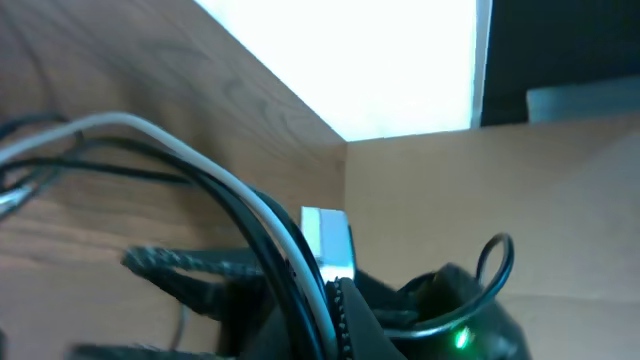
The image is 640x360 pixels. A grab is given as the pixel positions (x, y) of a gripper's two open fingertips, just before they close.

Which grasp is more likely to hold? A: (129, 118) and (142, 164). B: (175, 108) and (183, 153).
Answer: A

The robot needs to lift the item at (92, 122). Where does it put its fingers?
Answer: [[131, 88], [136, 163]]

